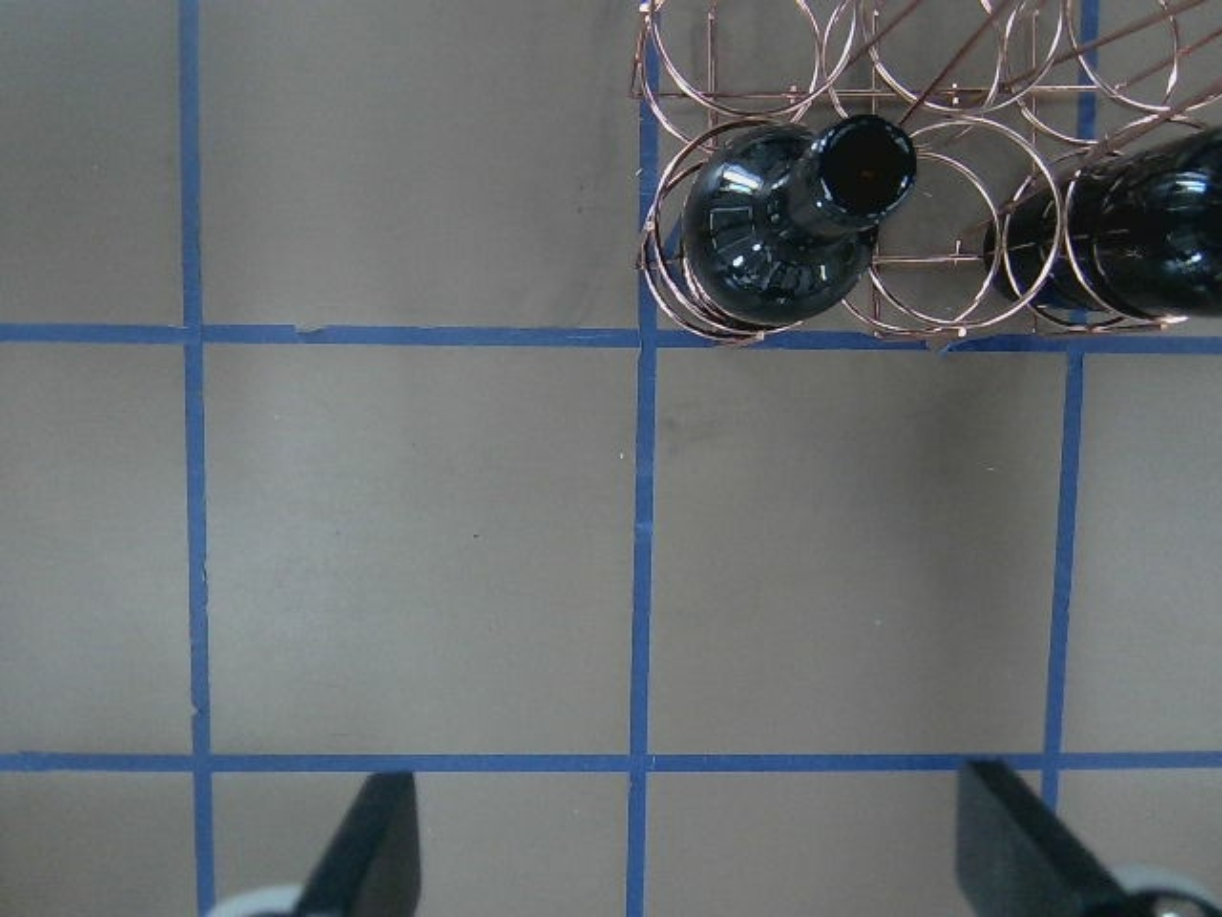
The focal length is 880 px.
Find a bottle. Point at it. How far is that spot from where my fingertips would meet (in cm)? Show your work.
Where the fingertips would meet: at (682, 785), depth ≈ 16.0 cm
Bottle: at (774, 182), depth ≈ 29.1 cm
Forward = object depth − fingertip depth = 29.1 − 16.0 = 13.1 cm
Right of the fingertips ≈ 3.9 cm
Down from the fingertips ≈ -14.9 cm
Total distance = √(forward² + right² + down²) = √(13.1² + 3.9² + (-14.9)²) = 20.2 cm
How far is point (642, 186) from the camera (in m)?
0.473
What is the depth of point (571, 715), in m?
0.497
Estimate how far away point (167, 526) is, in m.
0.481
